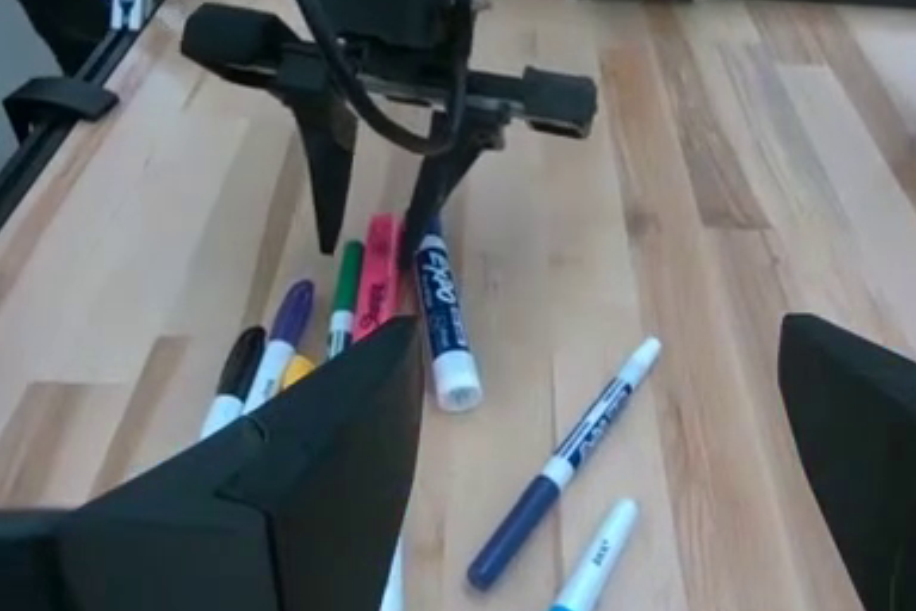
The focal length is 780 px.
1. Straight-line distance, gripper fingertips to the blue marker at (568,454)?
The fingertips are 21.1 cm from the blue marker at (568,454).
